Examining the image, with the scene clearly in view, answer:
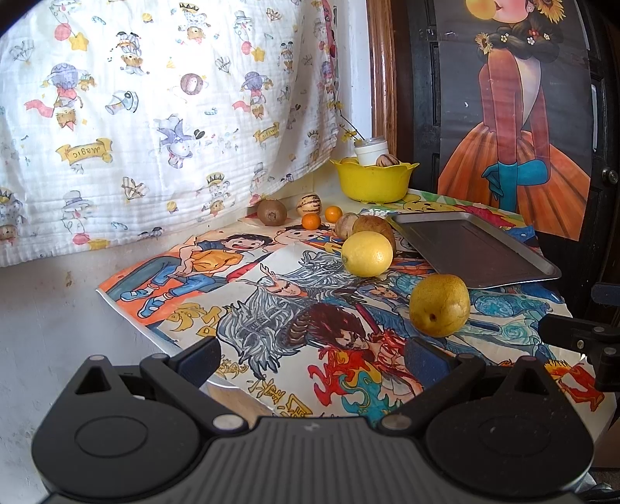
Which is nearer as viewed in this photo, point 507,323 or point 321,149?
point 507,323

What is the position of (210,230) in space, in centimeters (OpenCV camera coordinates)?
(-17.3, -6.6, 46.4)

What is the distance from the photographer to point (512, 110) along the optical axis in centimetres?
67.3

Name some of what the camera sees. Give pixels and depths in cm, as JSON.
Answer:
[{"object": "white jar", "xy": [371, 149], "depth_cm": 61.1}, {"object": "counter", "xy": [69, 310], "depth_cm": 27.2}]

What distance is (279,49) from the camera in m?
0.41

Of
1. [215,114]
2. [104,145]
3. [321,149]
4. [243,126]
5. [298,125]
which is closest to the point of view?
[104,145]

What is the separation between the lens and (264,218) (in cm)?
50.4

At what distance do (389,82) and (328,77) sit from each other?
20.3 centimetres

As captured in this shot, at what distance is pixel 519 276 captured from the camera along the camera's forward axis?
312 mm

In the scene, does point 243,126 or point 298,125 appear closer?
point 243,126

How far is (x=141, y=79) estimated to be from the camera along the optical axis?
252mm

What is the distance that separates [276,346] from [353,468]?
16.8 centimetres

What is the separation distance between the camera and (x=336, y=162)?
0.66m

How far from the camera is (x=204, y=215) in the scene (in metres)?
0.41

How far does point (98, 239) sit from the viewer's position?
280 millimetres

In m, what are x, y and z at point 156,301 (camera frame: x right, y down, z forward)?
(-0.170, 0.035, 0.279)

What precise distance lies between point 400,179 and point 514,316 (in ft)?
1.51

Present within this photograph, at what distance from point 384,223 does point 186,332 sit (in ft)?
0.93
